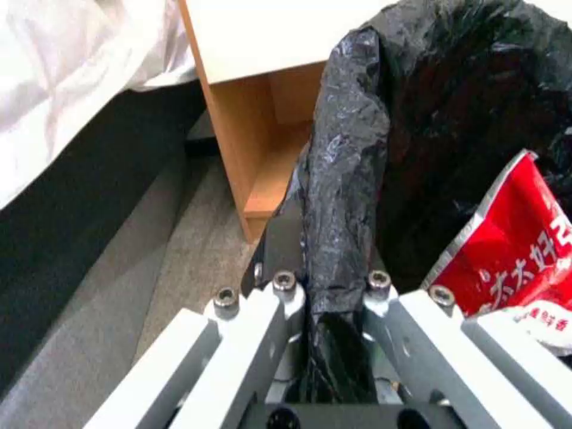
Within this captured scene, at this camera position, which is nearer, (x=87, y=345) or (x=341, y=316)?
(x=341, y=316)

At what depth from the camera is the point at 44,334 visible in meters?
0.338

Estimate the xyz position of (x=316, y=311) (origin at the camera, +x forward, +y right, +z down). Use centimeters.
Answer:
(8.7, 0.9, 2.2)

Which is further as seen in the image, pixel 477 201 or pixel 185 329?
pixel 477 201

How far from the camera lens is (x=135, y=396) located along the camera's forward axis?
0.062 meters

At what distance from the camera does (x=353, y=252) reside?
93 mm

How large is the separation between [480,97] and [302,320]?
15.8 centimetres

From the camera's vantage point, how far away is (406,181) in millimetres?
194

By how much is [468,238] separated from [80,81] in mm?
385

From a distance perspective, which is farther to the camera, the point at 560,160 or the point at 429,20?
the point at 560,160

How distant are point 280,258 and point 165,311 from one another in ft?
1.792

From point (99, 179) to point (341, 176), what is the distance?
0.399 m

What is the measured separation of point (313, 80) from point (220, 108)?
347 mm

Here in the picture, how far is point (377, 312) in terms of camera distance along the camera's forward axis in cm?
8.7

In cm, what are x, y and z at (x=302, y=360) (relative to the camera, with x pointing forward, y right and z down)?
(9.7, 0.6, 3.7)

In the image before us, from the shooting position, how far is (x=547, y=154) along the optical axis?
18.6 centimetres

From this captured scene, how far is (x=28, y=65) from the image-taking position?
0.253 m

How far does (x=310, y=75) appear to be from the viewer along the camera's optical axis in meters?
0.772

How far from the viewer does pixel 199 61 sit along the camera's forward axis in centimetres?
46.6

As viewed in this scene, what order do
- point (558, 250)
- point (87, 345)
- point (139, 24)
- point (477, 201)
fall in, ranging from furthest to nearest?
point (87, 345) > point (139, 24) > point (477, 201) > point (558, 250)

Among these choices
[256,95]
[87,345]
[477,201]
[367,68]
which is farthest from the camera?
[256,95]

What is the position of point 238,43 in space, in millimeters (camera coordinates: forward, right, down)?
(438, -71, -194)

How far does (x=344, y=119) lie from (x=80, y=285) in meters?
0.434
